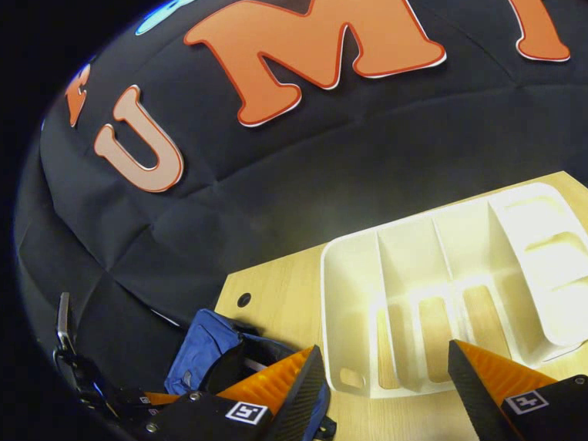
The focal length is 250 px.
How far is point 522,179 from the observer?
1.290 feet

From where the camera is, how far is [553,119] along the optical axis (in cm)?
25.2

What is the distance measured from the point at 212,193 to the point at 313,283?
0.336 meters

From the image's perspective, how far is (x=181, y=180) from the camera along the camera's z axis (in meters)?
0.536

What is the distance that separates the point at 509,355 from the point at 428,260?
21.5 centimetres

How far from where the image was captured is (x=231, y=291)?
0.738 m

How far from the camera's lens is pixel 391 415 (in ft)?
0.789

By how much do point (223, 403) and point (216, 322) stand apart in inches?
17.06

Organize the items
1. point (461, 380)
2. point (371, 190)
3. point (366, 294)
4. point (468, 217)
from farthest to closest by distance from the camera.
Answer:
point (371, 190)
point (366, 294)
point (468, 217)
point (461, 380)

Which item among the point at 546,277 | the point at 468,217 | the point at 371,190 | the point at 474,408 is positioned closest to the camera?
the point at 474,408

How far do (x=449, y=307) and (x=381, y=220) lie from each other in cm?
29.6

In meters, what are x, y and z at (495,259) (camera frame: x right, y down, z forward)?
(0.299, 0.063, 0.278)

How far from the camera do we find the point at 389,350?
0.328 meters

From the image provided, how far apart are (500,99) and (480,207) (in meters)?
0.261

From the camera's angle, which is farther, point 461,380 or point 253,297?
point 253,297

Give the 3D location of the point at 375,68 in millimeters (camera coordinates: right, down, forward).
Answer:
(97, -268, 299)

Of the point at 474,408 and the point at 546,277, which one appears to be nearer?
the point at 474,408

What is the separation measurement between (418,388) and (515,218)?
1.025 feet

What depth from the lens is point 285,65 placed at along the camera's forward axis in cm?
31.9

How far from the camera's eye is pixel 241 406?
0.233 feet

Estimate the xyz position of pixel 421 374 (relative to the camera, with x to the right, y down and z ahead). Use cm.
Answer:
(17.0, 26.1, 26.5)

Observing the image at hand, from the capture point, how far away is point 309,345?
437mm

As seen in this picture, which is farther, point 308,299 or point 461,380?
point 308,299
